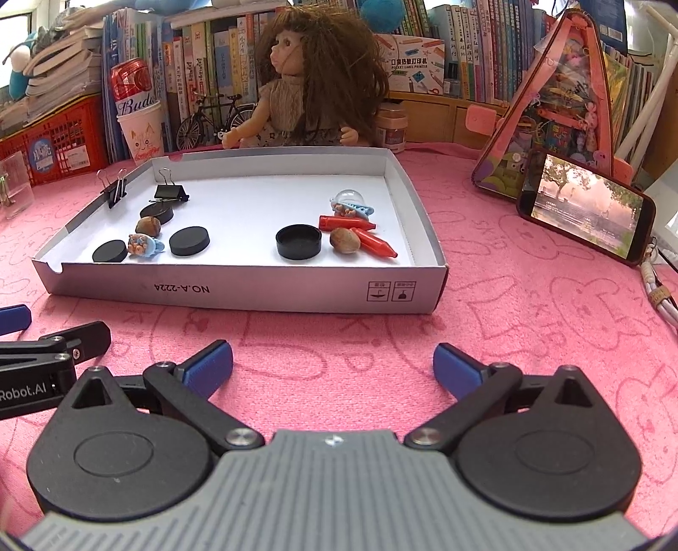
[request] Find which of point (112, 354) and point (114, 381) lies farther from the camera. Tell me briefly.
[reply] Point (112, 354).
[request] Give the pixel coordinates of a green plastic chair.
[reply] I don't see a green plastic chair.
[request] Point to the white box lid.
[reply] (254, 293)
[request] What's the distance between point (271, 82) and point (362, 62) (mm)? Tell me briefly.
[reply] Roughly 137 millimetres.
